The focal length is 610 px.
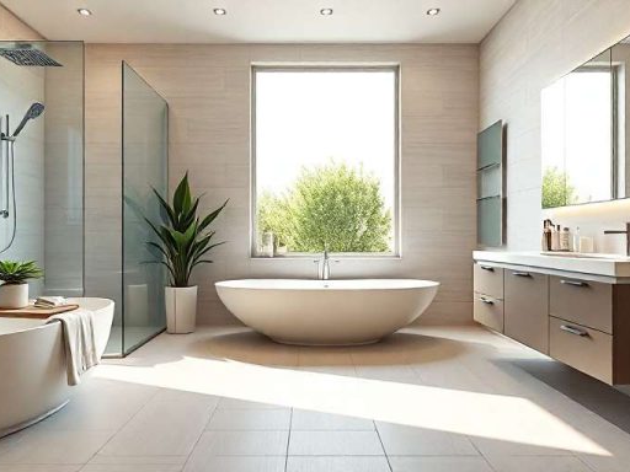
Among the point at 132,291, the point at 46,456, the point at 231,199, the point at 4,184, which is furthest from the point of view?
the point at 231,199

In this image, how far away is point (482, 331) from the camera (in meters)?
5.49

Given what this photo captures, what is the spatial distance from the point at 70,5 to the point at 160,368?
2.99 meters

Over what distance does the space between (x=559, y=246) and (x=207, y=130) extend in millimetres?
3373

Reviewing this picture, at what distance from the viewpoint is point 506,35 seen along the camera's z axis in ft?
16.8

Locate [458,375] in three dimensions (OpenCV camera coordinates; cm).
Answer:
(89, 87, 381)

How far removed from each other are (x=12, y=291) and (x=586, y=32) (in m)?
3.63

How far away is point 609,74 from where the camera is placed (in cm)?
344

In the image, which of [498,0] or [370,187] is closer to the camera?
[498,0]

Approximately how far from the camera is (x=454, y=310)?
19.1ft

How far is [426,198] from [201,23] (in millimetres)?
2583

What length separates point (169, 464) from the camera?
2.34 m

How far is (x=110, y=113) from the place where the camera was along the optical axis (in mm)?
4846

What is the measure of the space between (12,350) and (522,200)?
3.74m

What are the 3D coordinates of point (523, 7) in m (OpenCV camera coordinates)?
(1.60, -1.75, 4.72)

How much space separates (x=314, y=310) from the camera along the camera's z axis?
14.7 ft

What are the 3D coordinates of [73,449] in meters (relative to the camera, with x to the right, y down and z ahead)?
(-0.99, 0.88, 2.49)

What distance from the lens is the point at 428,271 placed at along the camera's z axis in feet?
19.1

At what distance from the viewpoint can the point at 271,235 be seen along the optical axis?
19.1ft

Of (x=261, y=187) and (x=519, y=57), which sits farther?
(x=261, y=187)

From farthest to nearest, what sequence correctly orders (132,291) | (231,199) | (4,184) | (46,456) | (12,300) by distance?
(231,199) → (132,291) → (4,184) → (12,300) → (46,456)

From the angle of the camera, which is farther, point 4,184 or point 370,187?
point 370,187

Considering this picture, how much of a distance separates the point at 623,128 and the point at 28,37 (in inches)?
187
